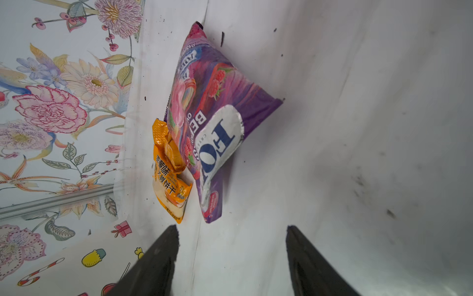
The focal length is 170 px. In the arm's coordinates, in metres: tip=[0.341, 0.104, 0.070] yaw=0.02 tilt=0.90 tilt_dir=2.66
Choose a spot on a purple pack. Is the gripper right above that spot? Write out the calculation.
Purple pack: at (219, 106)
Going straight down, the gripper lands at: (281, 202)
Offset right in the image ≈ -0.030 m
Offset up in the image ≈ 0.072 m
Image right, in the arm's axes = (cos(yaw), sin(yaw)) = (cos(0.02), sin(0.02)) = (1.000, 0.020)
Image up, in the arm's axes = (-sin(yaw), cos(yaw)) = (-0.020, 1.000)
Move = offset right × image right + offset up × image up = -0.030 × (1.000, 0.020) + 0.072 × (-0.020, 1.000) = (-0.031, 0.071) m
Target = tip + move = (0.341, 0.104) + (-0.031, 0.071) = (0.310, 0.175) m
Distance to move = √((-0.031)² + 0.071²) = 0.077 m
Lined up (within 0.02 m)? 0.077 ≥ 0.02, so no
